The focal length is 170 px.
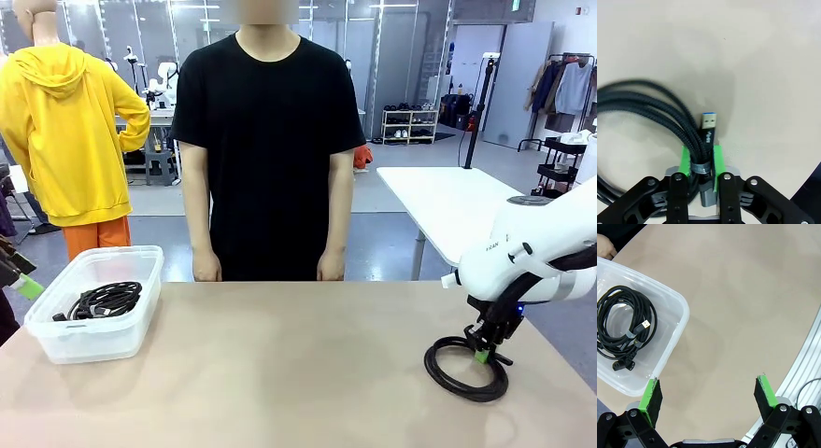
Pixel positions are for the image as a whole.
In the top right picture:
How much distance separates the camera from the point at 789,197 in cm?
20.6

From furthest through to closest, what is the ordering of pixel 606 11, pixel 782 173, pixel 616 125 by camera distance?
pixel 782 173
pixel 616 125
pixel 606 11

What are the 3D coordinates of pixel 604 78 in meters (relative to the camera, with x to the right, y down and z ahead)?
(-0.087, -0.029, 0.121)

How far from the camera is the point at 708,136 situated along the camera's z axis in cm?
14.3

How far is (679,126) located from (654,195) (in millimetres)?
59

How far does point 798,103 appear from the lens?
15.3 cm

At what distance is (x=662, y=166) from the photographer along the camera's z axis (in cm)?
15.6

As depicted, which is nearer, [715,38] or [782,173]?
[715,38]

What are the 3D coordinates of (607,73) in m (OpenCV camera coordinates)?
(-0.083, -0.033, 0.120)

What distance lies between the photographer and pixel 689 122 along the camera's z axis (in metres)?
0.136

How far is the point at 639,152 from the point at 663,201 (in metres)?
0.068

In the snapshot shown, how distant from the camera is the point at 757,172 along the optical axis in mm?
175

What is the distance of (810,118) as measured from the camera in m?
0.161

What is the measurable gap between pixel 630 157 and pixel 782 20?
0.627 feet

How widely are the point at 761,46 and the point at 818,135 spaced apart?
127mm

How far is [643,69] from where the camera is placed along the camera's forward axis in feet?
0.405

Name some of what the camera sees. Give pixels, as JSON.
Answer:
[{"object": "coiled black braided cable", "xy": [630, 135]}]

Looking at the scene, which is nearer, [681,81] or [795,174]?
[681,81]
